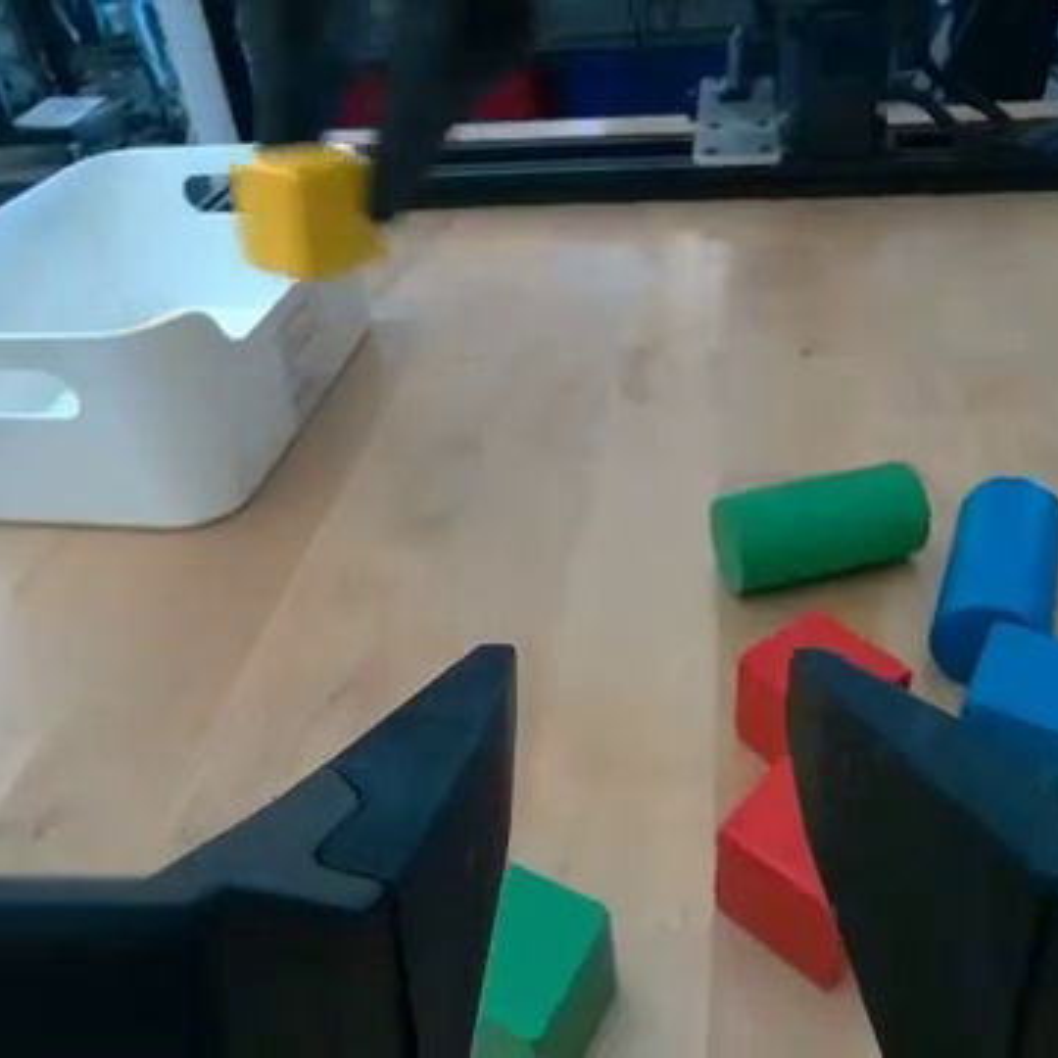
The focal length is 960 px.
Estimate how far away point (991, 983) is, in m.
0.065
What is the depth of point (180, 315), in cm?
29.5
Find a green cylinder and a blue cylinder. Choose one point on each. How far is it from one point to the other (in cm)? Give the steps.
Green cylinder: at (815, 527), depth ≈ 28.0 cm
Blue cylinder: at (1000, 586), depth ≈ 24.7 cm
Gap across the image ≈ 4.3 cm
Depth gap = 28.0 - 24.7 = 3.3 cm
Distance = √(gap across the image² + depth gap²) = √(4.3² + 3.3²) = 5.4 cm
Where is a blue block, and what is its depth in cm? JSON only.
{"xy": [1038, 706], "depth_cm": 21.4}
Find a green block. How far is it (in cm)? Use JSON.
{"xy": [548, 988], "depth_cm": 17.2}
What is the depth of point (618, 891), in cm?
21.9
